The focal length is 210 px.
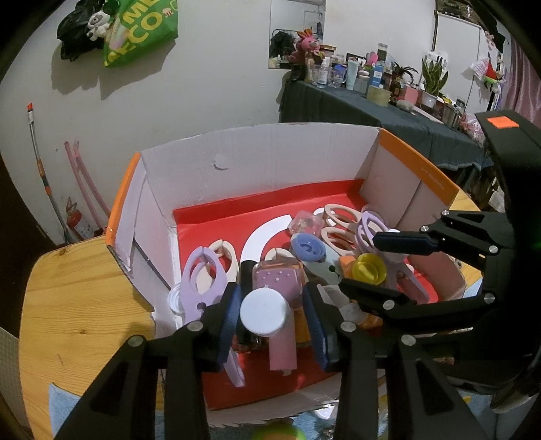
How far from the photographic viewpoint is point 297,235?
0.206 m

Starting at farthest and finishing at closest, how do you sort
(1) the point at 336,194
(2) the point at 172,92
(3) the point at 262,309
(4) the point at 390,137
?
1. (2) the point at 172,92
2. (1) the point at 336,194
3. (4) the point at 390,137
4. (3) the point at 262,309

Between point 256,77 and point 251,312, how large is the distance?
3.520 feet

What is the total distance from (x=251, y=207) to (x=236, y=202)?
21 millimetres

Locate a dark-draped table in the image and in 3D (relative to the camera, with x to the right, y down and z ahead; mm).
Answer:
(355,108), at (262, -392, 517)

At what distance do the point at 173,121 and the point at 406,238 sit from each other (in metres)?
1.073

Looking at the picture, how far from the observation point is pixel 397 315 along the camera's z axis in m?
0.089

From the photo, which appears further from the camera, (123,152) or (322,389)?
(123,152)

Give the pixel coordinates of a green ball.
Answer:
(277, 435)

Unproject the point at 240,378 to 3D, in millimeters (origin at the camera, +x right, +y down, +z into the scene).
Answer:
(-20, 95, 113)

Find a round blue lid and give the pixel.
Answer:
(307, 246)

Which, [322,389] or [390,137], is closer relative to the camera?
[322,389]

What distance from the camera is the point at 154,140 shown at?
860mm

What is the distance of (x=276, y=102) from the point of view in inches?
37.16

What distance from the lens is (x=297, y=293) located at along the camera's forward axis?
13.3cm

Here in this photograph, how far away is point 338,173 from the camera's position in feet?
0.818

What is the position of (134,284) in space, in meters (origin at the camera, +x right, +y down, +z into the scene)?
(-0.086, 0.031, 0.108)

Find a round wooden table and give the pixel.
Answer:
(68, 304)

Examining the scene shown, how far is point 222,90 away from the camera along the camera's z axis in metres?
0.809

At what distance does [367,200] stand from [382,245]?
0.142 meters

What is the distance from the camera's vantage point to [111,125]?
685 millimetres

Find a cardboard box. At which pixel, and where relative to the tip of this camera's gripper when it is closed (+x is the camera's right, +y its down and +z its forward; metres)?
[270,162], offset (0.000, -0.112, 0.082)
